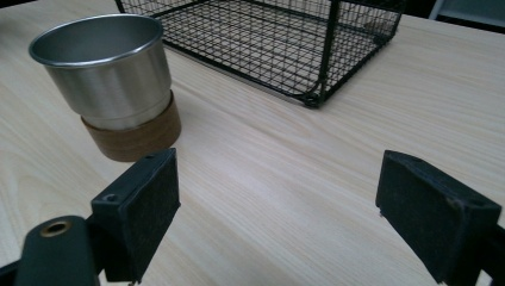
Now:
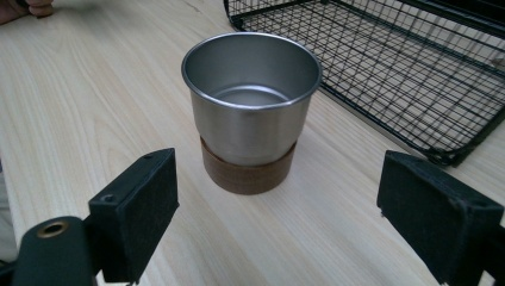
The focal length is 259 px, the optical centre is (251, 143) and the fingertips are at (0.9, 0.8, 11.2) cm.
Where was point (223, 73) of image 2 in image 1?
[84, 53]
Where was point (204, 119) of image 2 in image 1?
[76, 96]
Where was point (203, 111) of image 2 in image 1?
[70, 86]
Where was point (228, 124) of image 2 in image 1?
[93, 88]
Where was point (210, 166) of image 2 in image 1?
[98, 142]
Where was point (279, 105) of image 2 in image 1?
[127, 53]
